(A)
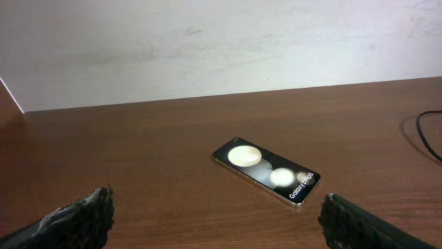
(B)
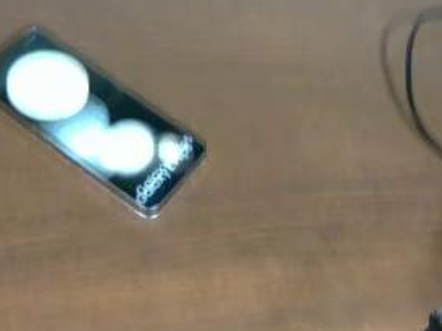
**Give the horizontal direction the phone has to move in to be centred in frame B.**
right

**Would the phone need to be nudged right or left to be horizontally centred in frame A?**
left

